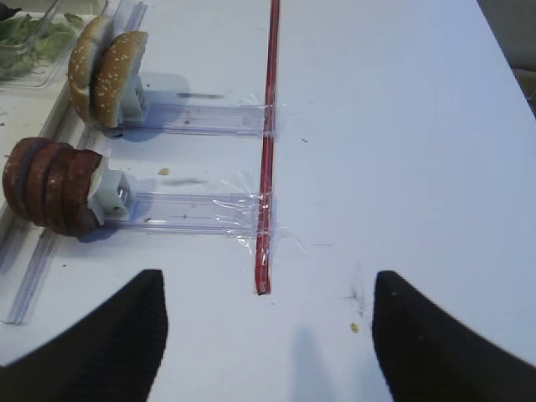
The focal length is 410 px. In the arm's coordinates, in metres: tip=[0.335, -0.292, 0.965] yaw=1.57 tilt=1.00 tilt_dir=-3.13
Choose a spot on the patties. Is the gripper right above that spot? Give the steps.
Patties: at (50, 185)
Where the gripper would land: (270, 399)
Gap right in the image: about -0.149 m
Gap up in the image: about 0.121 m
Image right, in the arm's axes = (cos(yaw), sin(yaw)) = (cos(1.57), sin(1.57)) = (0.001, 1.000)
Image up, in the arm's axes = (-sin(yaw), cos(yaw)) = (-1.000, 0.001)
Move = gap right * image right + gap up * image up = -0.149 * (0.001, 1.000) + 0.121 * (-1.000, 0.001) = (-0.121, -0.149) m
New position = tip + move = (0.335, -0.292) + (-0.121, -0.149) = (0.214, -0.441) m
Distance to move = sqrt((-0.121)^2 + (-0.149)^2) = 0.192 m
Lined up (within 0.02 m)? 0.192 >= 0.02, so no
